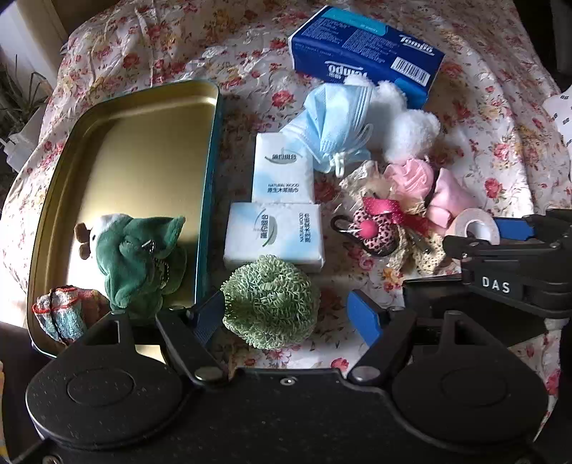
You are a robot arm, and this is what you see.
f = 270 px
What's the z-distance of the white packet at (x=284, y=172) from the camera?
8.7 in
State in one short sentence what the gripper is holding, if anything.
The gripper doesn't appear to be holding anything, as its jaws are open around a green textured ball with a clear gap on the right.
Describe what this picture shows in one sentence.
A black robot gripper with blue pads reaches over a floral-covered table that holds a gold-coloured tray, a green textured ball, white boxes, a blue box and assorted soft items.
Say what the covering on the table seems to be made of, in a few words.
Floral-printed fabric
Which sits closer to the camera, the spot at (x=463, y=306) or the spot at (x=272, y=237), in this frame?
the spot at (x=463, y=306)
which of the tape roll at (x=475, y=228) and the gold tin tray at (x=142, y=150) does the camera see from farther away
the gold tin tray
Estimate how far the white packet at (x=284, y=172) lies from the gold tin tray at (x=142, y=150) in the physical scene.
6.7 in
